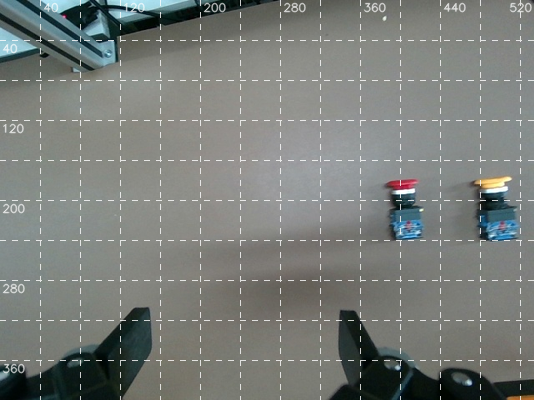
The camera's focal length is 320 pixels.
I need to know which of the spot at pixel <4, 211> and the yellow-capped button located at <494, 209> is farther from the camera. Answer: spot at pixel <4, 211>
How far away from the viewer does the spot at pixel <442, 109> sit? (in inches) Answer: 17.1
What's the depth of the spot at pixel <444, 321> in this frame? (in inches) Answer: 17.3
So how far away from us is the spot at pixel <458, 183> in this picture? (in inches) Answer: 17.1
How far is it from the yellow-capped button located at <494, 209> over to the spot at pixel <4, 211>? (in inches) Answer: 28.7
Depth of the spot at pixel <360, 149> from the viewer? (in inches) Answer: 17.7
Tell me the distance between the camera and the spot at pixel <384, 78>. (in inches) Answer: 17.5
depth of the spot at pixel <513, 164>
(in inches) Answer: 16.8
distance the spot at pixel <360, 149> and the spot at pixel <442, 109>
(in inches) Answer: 4.8
